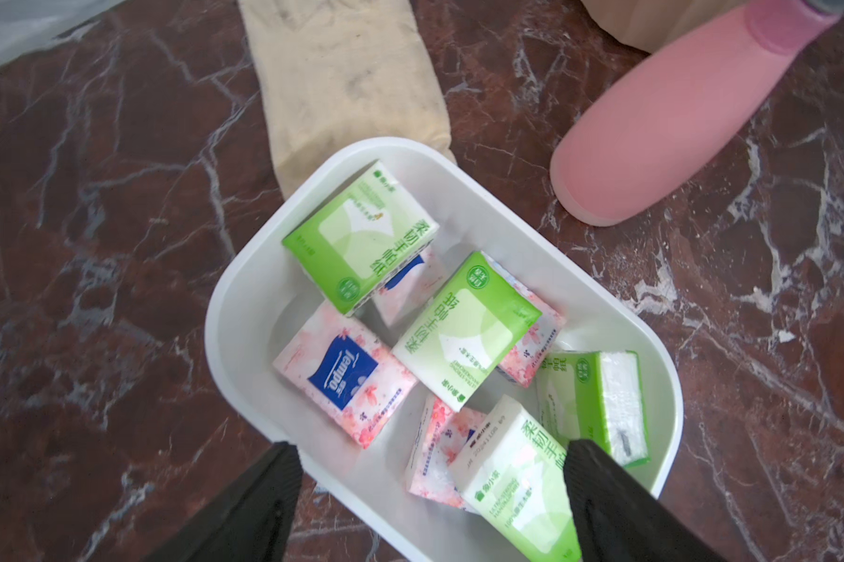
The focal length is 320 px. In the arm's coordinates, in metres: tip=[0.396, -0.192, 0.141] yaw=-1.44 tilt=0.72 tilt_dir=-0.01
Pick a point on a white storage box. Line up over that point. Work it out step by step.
White storage box: pixel (265, 298)
Spot straight below the gripper: (409, 403)
Error right in the picture: about -0.092 m
Error up in the picture: about 0.061 m
Picture right, in the arm's axes = (cos(yaw), sin(yaw)) = (cos(-1.44), sin(-1.44)) = (0.130, -0.991)
Picture up, in the arm's axes = (-sin(yaw), cos(yaw)) = (0.991, 0.130)
Move = error right * picture right + error up * picture up = -0.092 * (0.130, -0.991) + 0.061 * (0.991, 0.130) = (0.048, 0.099) m
New position = tip + move = (0.396, -0.192) + (0.048, 0.099) = (0.444, -0.093) m
Length of the move = sqrt(0.048^2 + 0.099^2) = 0.110 m
Lined up already (within 0.02 m)? 0.110 >= 0.02, so no
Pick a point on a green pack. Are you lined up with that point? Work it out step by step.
Green pack: pixel (589, 384)
Spot straight below the gripper: (409, 403)
Error right in the picture: about 0.093 m
Error up in the picture: about 0.014 m
Picture right, in the arm's axes = (cos(yaw), sin(yaw)) = (cos(-1.44), sin(-1.44)) = (0.130, -0.991)
Picture up, in the arm's axes = (-sin(yaw), cos(yaw)) = (0.991, 0.130)
Move = error right * picture right + error up * picture up = 0.093 * (0.130, -0.991) + 0.014 * (0.991, 0.130) = (0.026, -0.090) m
New position = tip + move = (0.396, -0.192) + (0.026, -0.090) = (0.422, -0.282) m
Length of the move = sqrt(0.026^2 + (-0.090)^2) = 0.094 m
Lined up (within 0.02 m)? 0.094 >= 0.02, so no
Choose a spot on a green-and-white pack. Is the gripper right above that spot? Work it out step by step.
Green-and-white pack: pixel (372, 229)
Spot straight below the gripper: (409, 403)
Error right in the picture: about -0.025 m
Error up in the picture: about 0.093 m
Picture right, in the arm's axes = (cos(yaw), sin(yaw)) = (cos(-1.44), sin(-1.44)) = (0.130, -0.991)
Picture up, in the arm's axes = (-sin(yaw), cos(yaw)) = (0.991, 0.130)
Move = error right * picture right + error up * picture up = -0.025 * (0.130, -0.991) + 0.093 * (0.991, 0.130) = (0.089, 0.037) m
New position = tip + move = (0.396, -0.192) + (0.089, 0.037) = (0.485, -0.155) m
Length of the move = sqrt(0.089^2 + 0.037^2) = 0.096 m
Lined up (within 0.02 m)? 0.096 >= 0.02, so no
